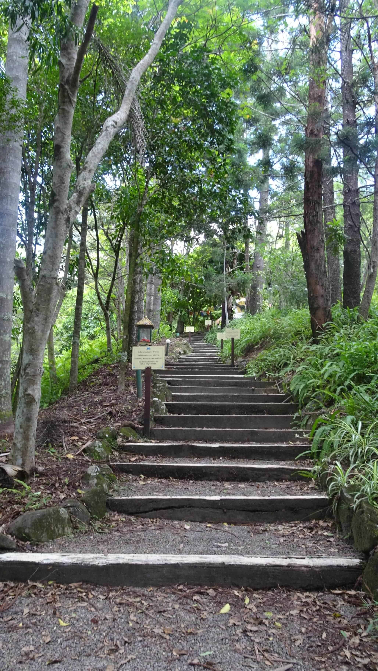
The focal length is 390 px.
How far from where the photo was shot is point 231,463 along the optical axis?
4.20m

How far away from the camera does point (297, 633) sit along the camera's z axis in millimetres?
2025

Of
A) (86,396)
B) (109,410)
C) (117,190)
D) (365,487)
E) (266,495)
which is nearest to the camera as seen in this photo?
(365,487)

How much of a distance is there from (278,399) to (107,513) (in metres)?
3.38

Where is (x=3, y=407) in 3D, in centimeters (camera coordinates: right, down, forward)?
(-210, 82, 439)

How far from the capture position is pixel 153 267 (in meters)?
7.67

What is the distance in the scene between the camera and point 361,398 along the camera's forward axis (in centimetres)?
407

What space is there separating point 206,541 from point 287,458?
5.83ft

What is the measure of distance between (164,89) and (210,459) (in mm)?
5623

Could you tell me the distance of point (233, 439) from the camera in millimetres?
4891

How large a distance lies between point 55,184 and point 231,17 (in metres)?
6.49

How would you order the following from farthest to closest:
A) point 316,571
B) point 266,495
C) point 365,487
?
point 266,495 → point 365,487 → point 316,571

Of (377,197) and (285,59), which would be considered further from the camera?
(285,59)

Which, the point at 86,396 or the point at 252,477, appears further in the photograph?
the point at 86,396

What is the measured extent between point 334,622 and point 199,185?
6.10 m

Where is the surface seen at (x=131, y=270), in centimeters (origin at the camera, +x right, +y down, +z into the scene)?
(-88, -101, 601)

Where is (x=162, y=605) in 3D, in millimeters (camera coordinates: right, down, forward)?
(-153, 1548, 2225)

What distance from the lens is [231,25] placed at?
6.93 meters

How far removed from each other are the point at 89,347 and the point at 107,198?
3.77 meters

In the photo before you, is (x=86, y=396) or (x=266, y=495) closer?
(x=266, y=495)

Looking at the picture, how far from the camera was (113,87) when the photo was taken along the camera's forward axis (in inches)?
219

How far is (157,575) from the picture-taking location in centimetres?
242

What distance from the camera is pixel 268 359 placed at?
7102 mm
